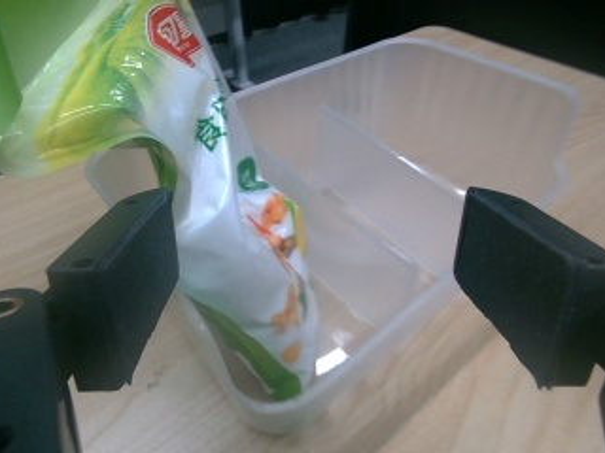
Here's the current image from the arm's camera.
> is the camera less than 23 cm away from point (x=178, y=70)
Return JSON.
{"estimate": true}
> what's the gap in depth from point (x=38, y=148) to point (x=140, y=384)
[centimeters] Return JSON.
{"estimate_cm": 11.4}
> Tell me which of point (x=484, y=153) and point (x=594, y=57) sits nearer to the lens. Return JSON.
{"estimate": "point (x=484, y=153)"}
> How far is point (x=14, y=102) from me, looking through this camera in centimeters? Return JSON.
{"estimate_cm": 8.6}
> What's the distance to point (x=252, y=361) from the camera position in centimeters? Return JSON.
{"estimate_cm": 16.6}
